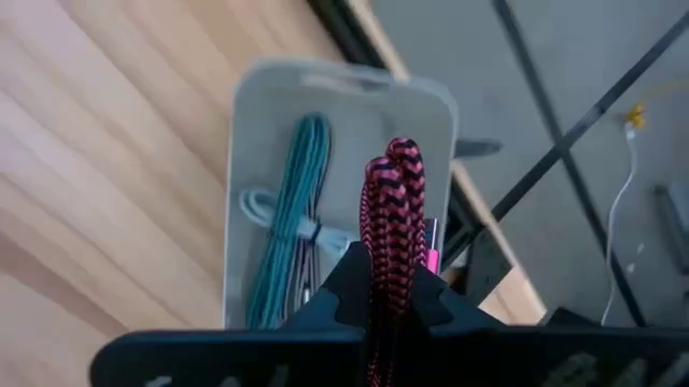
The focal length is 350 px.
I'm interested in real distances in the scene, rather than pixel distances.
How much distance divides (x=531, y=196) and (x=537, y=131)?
295mm

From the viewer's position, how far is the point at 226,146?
25.8cm

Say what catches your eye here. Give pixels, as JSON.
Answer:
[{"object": "maroon cable", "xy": [393, 219]}, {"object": "teal cable", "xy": [289, 230]}]

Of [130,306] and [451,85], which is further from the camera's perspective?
[451,85]

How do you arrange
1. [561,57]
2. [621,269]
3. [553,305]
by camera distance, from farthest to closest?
[621,269] → [553,305] → [561,57]

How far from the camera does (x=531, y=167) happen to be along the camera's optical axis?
158.3 centimetres

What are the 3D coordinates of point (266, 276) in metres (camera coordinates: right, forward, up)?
(-0.052, 0.243, -0.057)

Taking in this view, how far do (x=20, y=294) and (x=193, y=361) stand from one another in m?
0.267

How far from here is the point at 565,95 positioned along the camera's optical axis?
162.0 cm

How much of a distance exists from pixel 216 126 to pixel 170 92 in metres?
0.037

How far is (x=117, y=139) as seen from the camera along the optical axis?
0.755 ft

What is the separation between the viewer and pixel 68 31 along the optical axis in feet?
0.703

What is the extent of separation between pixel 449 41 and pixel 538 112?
0.567 meters

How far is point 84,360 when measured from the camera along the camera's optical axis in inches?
9.32

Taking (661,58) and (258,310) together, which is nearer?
(258,310)

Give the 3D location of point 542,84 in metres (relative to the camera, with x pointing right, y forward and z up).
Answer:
(0.906, 1.559, 0.503)

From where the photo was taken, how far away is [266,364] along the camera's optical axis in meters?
0.035

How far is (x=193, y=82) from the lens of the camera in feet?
0.800
